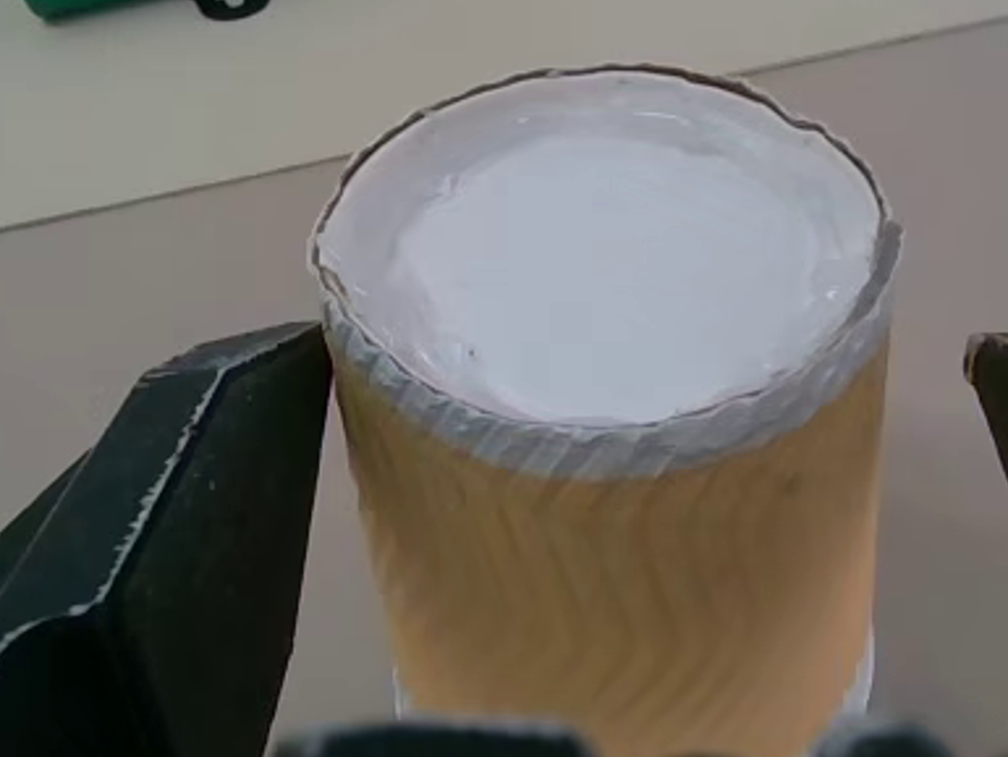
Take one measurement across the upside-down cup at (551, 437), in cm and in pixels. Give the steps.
Actual span: about 5.2 cm
Edge pixels: (346, 437), (878, 437)
Span in the image = 878 - 346 = 532 px
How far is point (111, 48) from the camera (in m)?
0.285
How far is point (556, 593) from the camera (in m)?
0.087
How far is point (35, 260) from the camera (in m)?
0.220
